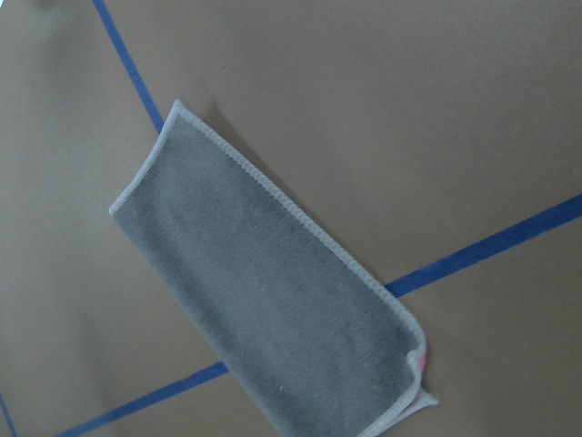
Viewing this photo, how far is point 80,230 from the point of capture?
0.389m

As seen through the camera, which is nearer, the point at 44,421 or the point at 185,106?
the point at 185,106

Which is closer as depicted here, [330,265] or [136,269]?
[330,265]

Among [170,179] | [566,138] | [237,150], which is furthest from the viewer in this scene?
[170,179]

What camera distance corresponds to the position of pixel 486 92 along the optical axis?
8.61 inches

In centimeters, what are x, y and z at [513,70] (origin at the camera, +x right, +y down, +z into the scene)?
(11.2, -7.4, 21.2)

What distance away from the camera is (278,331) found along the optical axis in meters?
0.295

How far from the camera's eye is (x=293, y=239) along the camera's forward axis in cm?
28.2

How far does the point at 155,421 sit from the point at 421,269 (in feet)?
0.892

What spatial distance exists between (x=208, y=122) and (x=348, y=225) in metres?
0.130

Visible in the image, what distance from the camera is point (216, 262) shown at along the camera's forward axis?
12.41 inches

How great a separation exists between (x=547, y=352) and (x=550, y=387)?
0.061ft

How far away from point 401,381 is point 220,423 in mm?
155

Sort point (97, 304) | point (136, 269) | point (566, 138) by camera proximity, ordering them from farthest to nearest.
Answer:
point (97, 304) > point (136, 269) > point (566, 138)

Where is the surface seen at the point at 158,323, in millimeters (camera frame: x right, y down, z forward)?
(-111, 89, 352)

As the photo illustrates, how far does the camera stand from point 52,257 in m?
0.414

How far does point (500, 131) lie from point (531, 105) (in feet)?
0.060

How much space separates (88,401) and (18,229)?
7.52 inches

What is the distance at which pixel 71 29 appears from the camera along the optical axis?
14.45 inches

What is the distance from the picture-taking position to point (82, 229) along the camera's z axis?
0.388 m

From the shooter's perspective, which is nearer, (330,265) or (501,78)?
(501,78)

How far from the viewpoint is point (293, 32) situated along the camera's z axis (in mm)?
268

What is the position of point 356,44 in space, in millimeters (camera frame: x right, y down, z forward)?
(38, -103, 249)
